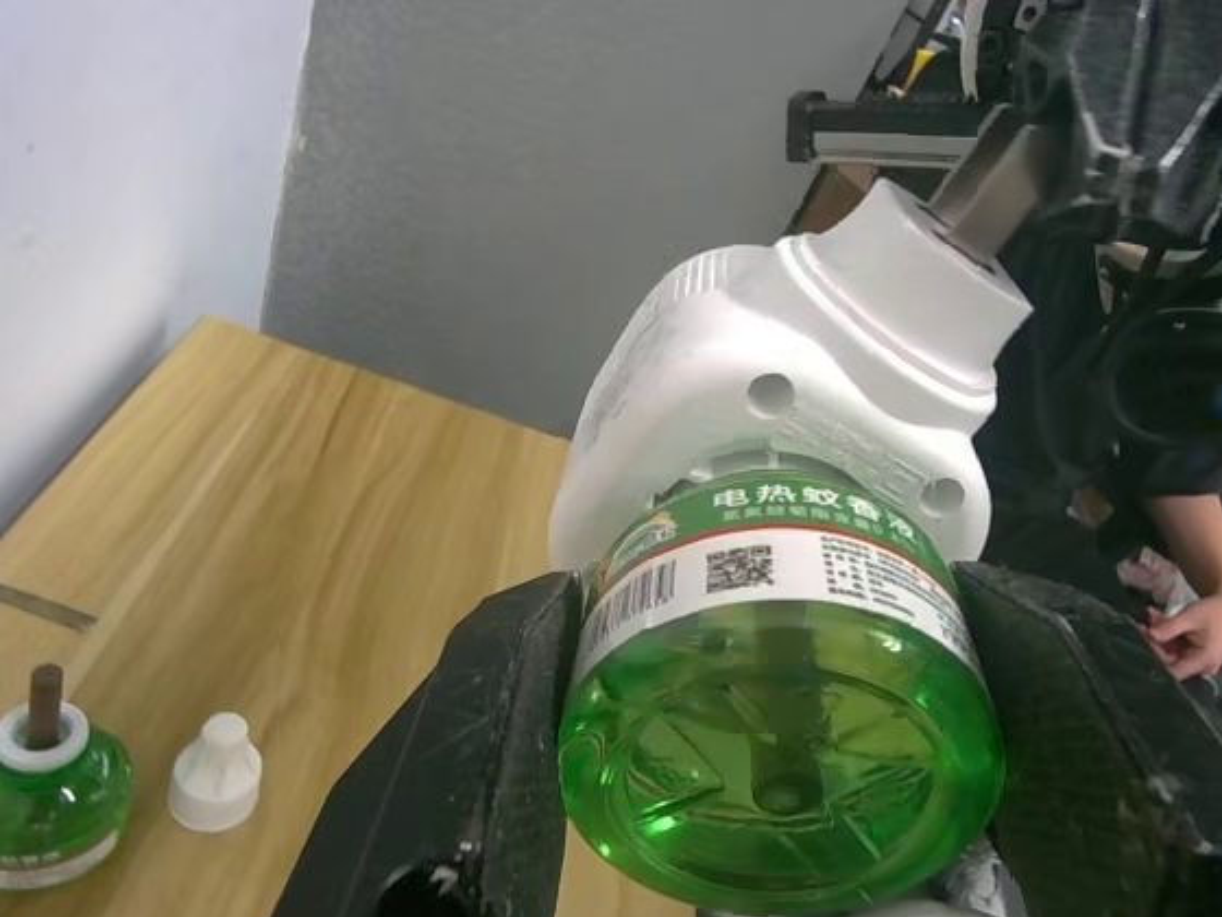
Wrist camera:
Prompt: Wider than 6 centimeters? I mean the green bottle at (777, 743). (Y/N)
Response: N

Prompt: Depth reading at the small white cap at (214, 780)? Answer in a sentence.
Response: Seen from the camera, the small white cap at (214, 780) lies at a depth of 27.5 centimeters.

